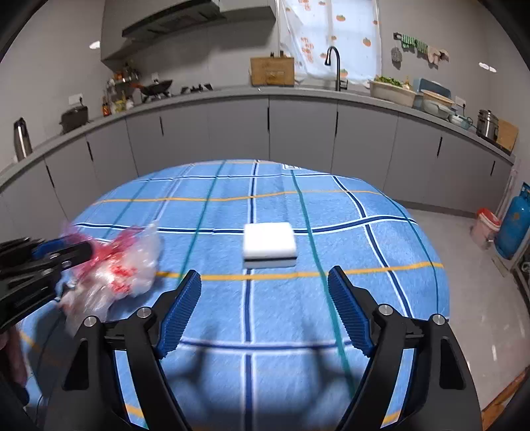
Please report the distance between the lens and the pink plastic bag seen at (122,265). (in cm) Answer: 16.2
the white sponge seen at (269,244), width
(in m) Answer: 0.055
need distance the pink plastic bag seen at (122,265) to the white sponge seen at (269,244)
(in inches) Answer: 6.1
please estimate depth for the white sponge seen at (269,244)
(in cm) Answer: 21.4
